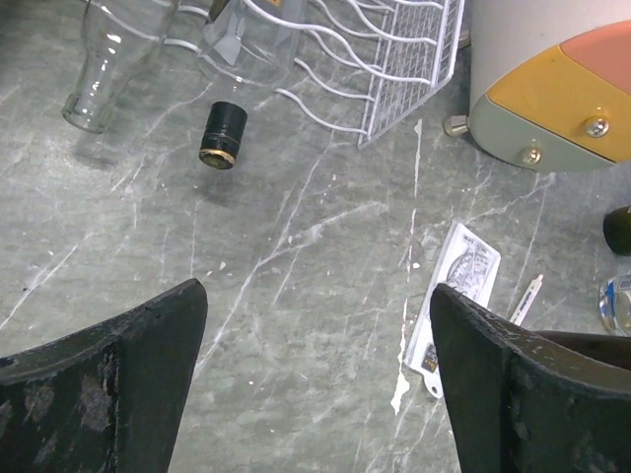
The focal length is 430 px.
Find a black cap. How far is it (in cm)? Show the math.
Pixel: (227, 115)
Opposite edges: (214, 166), (232, 104)
Span in pixels = √((232 − 214)² + (166 − 104)²) = 65 px
Physical span ≈ 5.1 cm
Depth = focal length × physical span ÷ span in pixels = 430 × 5.1 ÷ 65 = 33.7 cm
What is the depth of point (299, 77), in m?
0.436
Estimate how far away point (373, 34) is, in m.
0.484
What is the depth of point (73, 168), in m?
0.327
